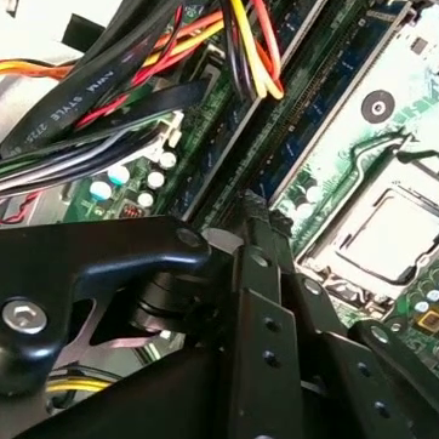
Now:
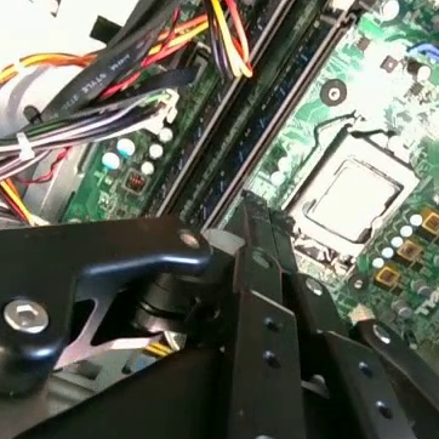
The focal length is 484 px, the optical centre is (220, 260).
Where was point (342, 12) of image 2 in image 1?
[403, 6]
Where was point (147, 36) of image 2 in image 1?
[138, 45]
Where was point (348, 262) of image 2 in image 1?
[385, 304]
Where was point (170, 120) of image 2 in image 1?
[172, 144]
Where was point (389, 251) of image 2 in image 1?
[437, 294]
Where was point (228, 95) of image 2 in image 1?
[248, 115]
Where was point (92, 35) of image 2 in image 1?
[65, 41]
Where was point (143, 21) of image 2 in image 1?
[132, 24]
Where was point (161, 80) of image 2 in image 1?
[160, 101]
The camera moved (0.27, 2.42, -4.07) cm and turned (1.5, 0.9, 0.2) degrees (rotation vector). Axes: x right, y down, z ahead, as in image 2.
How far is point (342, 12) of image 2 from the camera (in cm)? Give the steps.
Same point in image 1: (403, 6)
Lens distortion: small
Without the rotation = (403, 6) rotated by (-1.5, -0.9, -0.2) degrees = (391, 23)
Shift in x = 391 - 342 = 49 px
Pixels from centre = 391 - 220 = 171 px
Depth = (focal length * move right - pixels from centre * move ahead) / shift = (484 * 0.27 - 171 * (-4.07)) / 49 = (130.68 - (-695.97)) / 49 = 826.65 / 49 = 16.9 cm
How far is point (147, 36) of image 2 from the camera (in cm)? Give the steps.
Same point in image 1: (138, 45)
Lens distortion: small
Without the rotation = (138, 45) rotated by (-1.5, -0.9, -0.2) degrees = (130, 60)
Shift in y = 60 - 36 = 24 px
Pixels from centre = 60 - 260 = -200 px
Depth = (focal length * move down - pixels from centre * move ahead) / shift = (484 * 2.42 - (-200) * (-4.07)) / 24 = (1171.28 - 814) / 24 = 357.28 / 24 = 14.9 cm
